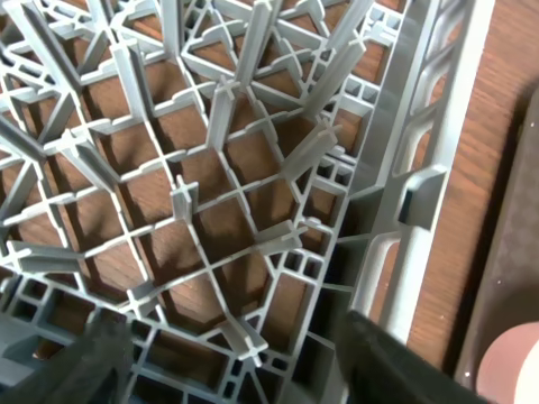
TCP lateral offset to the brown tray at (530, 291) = 222 mm right.
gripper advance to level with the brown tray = 139 mm.
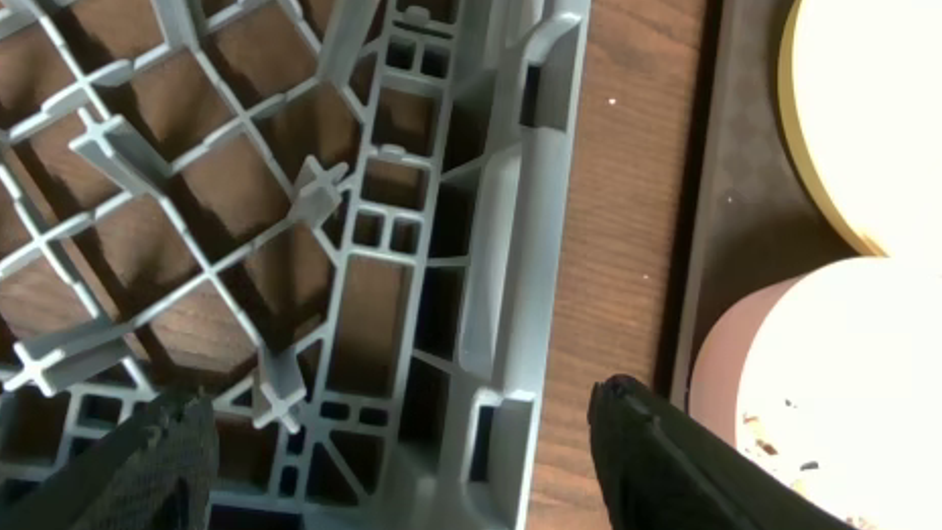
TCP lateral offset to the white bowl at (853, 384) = 181 mm right.
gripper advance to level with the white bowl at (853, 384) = 126 mm.
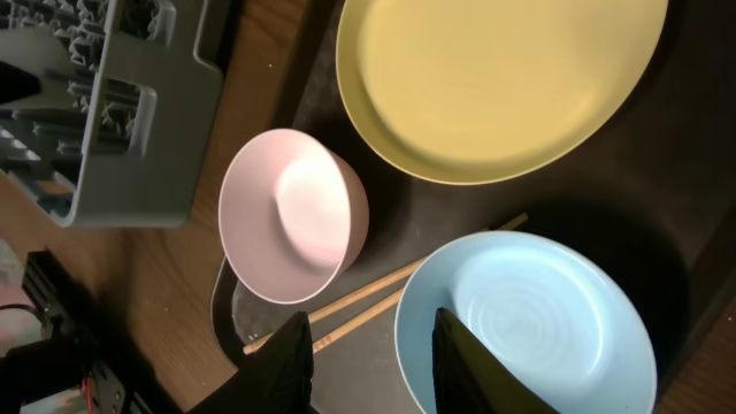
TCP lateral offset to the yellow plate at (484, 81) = 73 mm right.
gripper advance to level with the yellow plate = 169 mm.
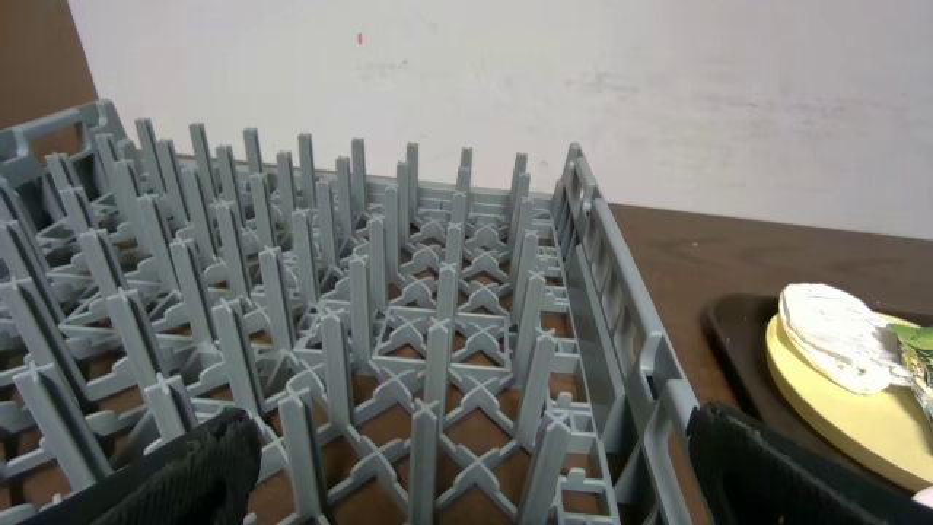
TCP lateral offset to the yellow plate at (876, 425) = 273 mm right.
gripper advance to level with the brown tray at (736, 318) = 277 mm.
